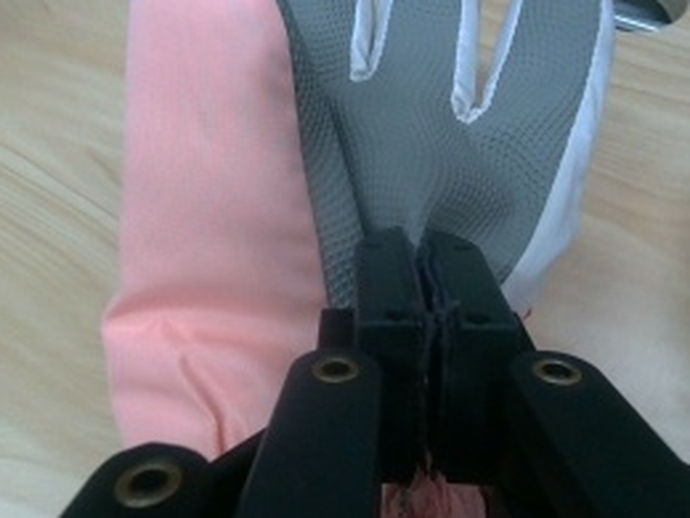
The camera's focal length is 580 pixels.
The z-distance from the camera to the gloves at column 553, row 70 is 13.7 centimeters.
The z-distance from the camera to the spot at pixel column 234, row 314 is 14.8 centimeters.
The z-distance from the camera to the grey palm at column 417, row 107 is 14.7 centimeters.
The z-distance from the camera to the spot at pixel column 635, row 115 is 21.1 centimeters.
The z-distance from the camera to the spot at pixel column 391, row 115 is 14.7 centimeters.
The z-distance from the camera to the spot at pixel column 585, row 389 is 6.8 centimeters.
